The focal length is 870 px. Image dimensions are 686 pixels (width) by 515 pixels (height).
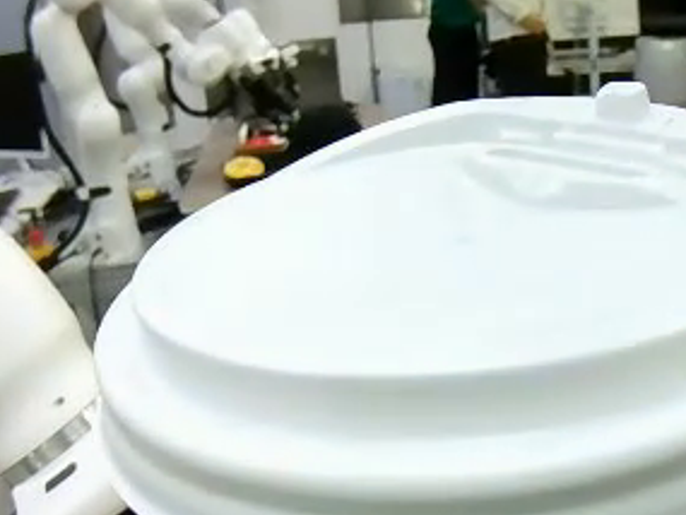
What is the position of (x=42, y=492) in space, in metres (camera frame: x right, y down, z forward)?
(-0.156, 0.115, 0.419)

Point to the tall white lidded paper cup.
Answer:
[480, 357]

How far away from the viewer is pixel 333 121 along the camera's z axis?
7.153 ft

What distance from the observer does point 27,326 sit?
17.46 inches

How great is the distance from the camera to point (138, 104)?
2752mm

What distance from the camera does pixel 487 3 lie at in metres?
4.043

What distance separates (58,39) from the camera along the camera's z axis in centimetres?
193.9

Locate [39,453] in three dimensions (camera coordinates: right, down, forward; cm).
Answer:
(-16.0, 9.8, 43.3)

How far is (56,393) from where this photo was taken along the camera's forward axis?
443 millimetres

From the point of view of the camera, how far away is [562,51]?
5049 millimetres

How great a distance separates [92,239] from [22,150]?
99.4 centimetres

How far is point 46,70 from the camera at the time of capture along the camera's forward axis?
6.483ft
